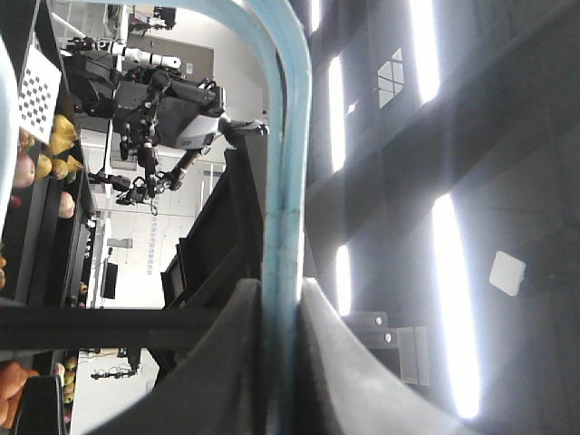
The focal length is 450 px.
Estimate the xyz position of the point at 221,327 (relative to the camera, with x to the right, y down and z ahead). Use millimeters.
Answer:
(-12, 25, 90)

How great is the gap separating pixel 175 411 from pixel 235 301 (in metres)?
0.041

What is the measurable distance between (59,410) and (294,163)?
34.9 cm

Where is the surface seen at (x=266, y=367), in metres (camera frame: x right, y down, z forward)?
(-0.003, 0.036, 0.096)

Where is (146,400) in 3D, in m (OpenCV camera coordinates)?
(-0.019, 0.029, 0.065)

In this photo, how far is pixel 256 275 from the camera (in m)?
0.897

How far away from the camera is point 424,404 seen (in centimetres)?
6.8

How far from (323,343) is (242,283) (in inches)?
1.33

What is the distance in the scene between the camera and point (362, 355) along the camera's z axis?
83 mm

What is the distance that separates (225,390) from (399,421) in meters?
0.026

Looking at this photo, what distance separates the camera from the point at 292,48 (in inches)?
3.50

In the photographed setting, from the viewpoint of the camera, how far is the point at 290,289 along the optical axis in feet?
0.332

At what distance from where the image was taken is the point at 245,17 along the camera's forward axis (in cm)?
8.9

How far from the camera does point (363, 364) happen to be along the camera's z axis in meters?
0.080

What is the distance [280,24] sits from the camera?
8.8cm

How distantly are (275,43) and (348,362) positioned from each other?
0.208 feet

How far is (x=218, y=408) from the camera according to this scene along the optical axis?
6.3 cm

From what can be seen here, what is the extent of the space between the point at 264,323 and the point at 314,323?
0.038ft
